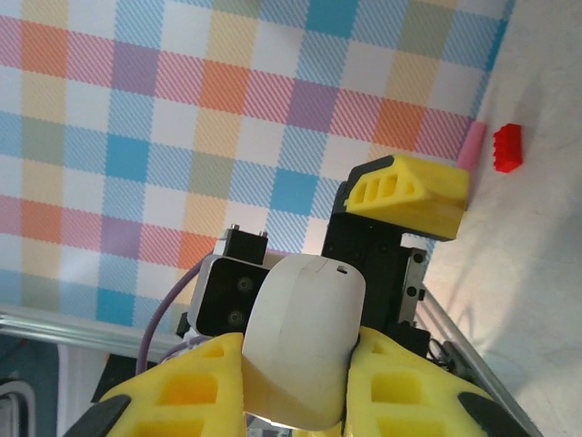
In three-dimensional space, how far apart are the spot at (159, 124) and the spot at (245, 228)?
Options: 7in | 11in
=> 11in
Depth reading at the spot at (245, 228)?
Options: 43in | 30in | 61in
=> 30in
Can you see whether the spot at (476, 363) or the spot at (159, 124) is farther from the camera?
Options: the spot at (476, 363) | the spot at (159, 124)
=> the spot at (159, 124)
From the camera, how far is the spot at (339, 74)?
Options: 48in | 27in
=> 27in
